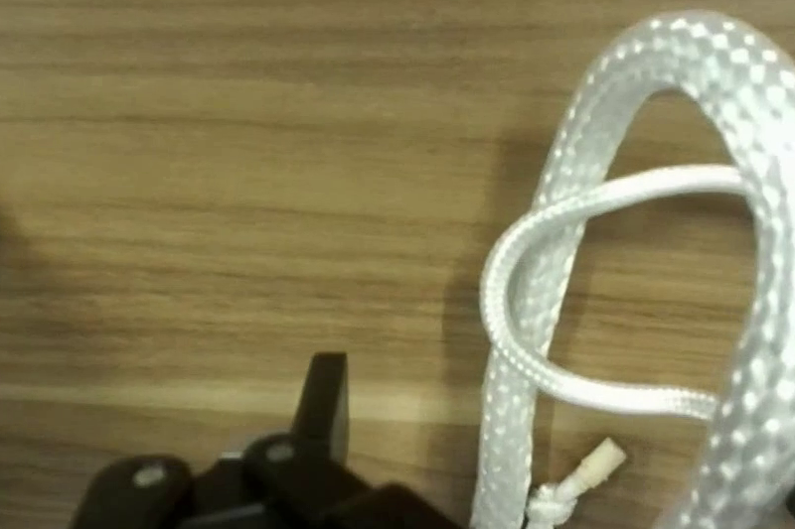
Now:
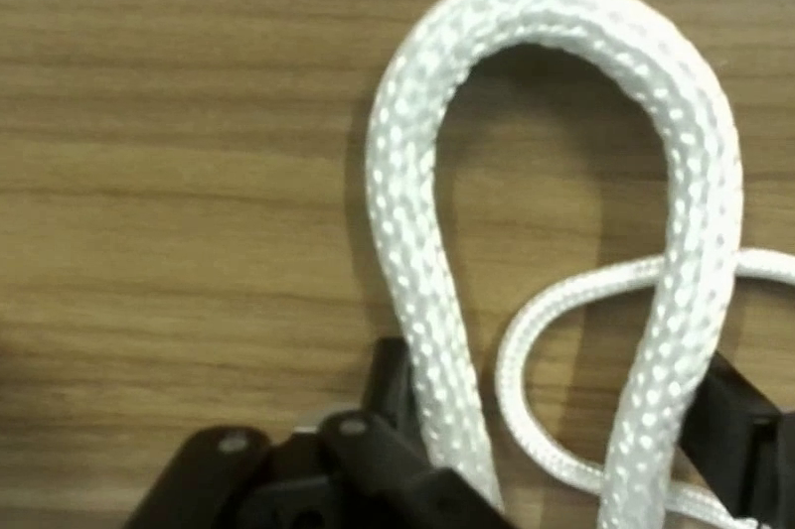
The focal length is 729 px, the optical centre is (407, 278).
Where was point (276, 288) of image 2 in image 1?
[277, 203]
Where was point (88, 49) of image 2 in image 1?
out of view
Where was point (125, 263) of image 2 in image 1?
[145, 183]
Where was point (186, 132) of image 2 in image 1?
[194, 64]
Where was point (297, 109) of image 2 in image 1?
[290, 41]
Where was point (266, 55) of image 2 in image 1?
out of view
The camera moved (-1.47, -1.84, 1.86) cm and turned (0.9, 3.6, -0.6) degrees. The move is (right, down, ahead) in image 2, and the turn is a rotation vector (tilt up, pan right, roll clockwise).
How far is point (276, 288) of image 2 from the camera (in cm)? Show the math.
Same point in image 1: (277, 203)
Lens distortion: small
Corrected for the turn = (277, 203) rotated by (-0.9, -3.6, 0.6) degrees = (230, 212)
Parallax in y = 212 - 288 = -76 px
Pixels from centre = 212 - 278 = -66 px
Depth = (focal length * move down - pixels from centre * move ahead) / parallax = (729 * (-1.84) - (-66) * 1.86) / (-76) = (-1341.36 - (-122.76)) / (-76) = -1218.6 / (-76) = 16.0 cm
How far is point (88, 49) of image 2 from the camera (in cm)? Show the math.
Same point in image 1: out of view, so can't triangulate
Depth ≈ 15.0 cm
